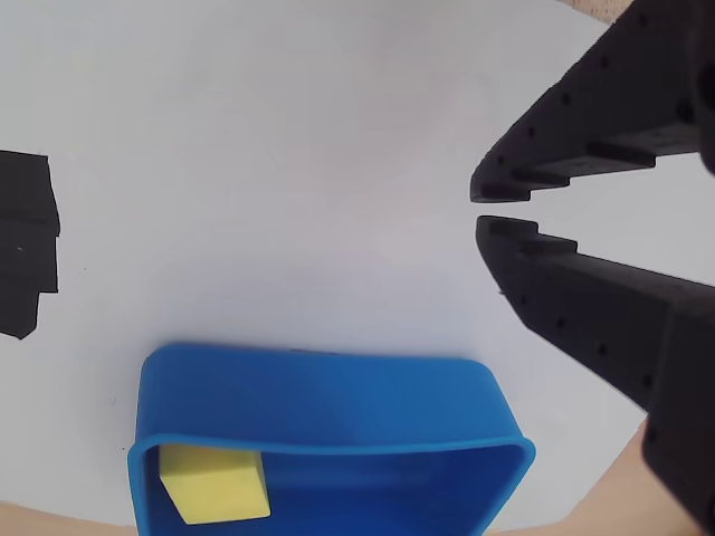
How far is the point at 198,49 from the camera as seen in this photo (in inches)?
9.36

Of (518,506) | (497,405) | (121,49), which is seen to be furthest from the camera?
(518,506)

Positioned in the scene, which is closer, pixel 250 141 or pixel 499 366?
pixel 250 141

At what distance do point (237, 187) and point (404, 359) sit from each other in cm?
13.4

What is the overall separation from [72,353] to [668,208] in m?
0.285

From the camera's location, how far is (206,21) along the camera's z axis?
0.232 meters

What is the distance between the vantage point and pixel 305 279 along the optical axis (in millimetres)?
322

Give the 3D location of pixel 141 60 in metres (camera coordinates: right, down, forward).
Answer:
(-0.080, -0.067, 0.236)

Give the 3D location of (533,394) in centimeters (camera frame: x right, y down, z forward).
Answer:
(8.9, 7.7, 42.9)

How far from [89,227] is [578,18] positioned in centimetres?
19.9

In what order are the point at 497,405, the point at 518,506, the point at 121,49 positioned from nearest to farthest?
the point at 121,49 → the point at 497,405 → the point at 518,506

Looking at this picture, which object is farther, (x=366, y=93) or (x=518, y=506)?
(x=518, y=506)

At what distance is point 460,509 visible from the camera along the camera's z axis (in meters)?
0.439

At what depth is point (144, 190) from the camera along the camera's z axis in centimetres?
27.1

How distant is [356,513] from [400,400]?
0.491 feet

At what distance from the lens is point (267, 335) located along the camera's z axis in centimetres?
34.2

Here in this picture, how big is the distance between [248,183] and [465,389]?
0.498 feet

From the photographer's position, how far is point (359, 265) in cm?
32.4

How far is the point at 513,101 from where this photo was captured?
0.279 metres

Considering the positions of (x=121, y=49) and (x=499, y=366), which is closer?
(x=121, y=49)

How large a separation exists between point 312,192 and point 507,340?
0.150 meters

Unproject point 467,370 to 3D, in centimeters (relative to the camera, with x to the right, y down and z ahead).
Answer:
(4.3, 5.4, 37.4)

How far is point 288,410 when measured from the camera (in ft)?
1.010
